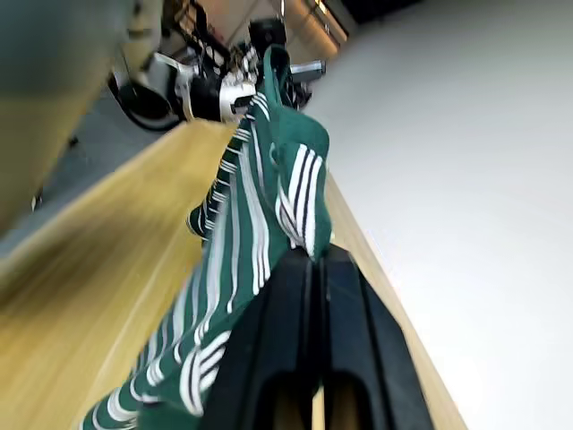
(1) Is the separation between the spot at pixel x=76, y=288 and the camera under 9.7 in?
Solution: No
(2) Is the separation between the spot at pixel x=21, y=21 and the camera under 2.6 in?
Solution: No
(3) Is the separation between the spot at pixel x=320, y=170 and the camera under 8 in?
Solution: Yes
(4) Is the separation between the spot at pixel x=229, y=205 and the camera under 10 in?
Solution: Yes
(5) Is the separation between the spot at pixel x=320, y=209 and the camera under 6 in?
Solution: Yes
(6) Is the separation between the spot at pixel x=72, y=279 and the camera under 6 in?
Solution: No
